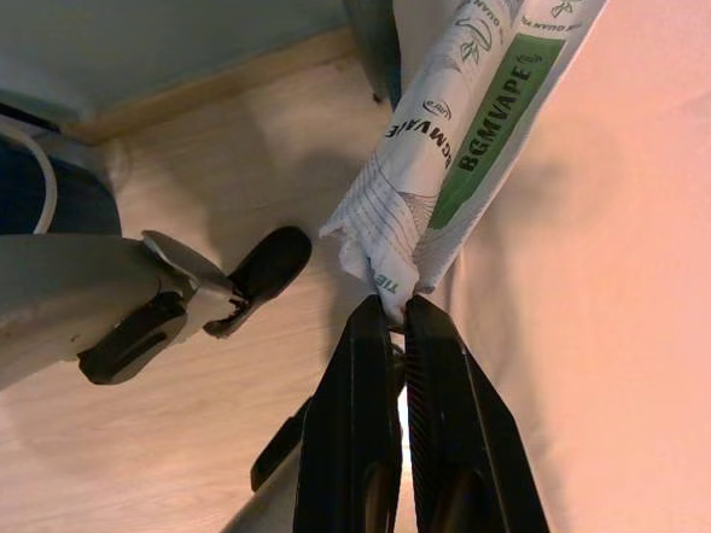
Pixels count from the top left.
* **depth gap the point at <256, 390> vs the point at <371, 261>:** 56.8 cm
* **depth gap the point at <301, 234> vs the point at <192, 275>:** 25.4 cm
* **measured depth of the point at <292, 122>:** 67.9 cm
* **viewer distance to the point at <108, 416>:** 69.6 cm
